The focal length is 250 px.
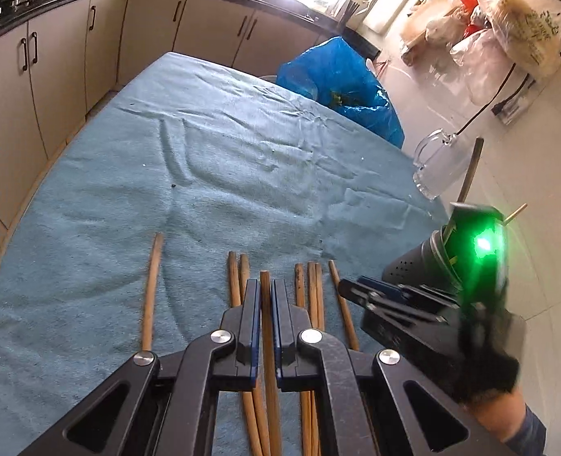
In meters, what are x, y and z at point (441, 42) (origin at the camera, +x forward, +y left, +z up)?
(0.591, -0.618, 0.679)

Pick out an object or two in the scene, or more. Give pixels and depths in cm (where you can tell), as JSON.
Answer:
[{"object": "blue towel", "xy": [227, 177], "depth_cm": 27.1}, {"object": "clear glass mug", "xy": [437, 164]}, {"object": "blue plastic bag", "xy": [344, 84], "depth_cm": 69.6}]

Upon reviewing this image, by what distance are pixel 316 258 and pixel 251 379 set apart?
207 mm

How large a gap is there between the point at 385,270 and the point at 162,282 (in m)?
0.260

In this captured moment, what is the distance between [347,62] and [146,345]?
32.20 inches

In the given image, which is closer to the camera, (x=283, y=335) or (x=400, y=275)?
(x=283, y=335)

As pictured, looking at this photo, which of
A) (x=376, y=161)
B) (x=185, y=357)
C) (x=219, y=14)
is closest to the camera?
(x=185, y=357)

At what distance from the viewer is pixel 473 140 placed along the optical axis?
1.816 feet

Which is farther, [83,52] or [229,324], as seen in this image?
[83,52]

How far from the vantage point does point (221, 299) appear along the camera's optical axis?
19.9 cm

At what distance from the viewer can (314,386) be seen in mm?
68

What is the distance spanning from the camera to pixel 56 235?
15.0 cm

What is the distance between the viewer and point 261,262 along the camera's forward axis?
23.6 cm

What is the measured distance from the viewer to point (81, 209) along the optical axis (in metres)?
0.173

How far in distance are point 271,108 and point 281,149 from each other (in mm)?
109

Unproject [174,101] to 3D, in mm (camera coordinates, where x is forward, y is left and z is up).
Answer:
(300, 148, 179)

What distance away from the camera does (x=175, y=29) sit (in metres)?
0.949

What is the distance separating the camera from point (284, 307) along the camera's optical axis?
0.101 metres
